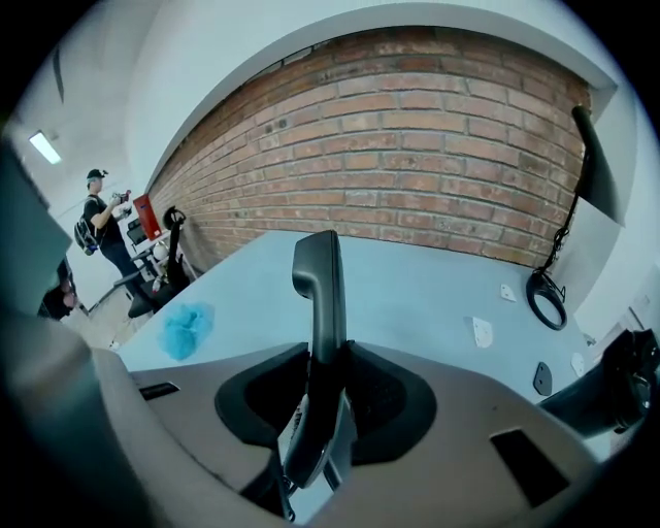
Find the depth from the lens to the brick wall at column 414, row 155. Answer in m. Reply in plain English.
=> The depth is 0.346 m.
